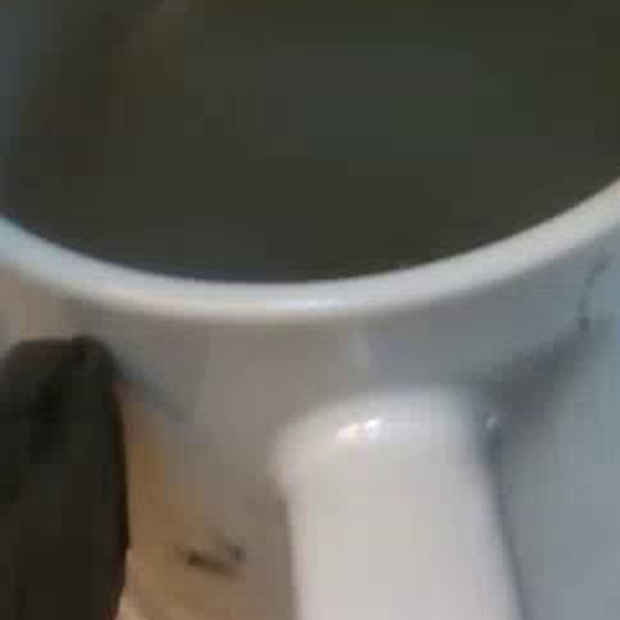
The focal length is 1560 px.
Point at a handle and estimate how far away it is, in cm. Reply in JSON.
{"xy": [403, 567], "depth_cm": 11.3}
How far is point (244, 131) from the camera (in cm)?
17.6
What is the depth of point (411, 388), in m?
0.12
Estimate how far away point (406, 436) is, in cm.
12.0
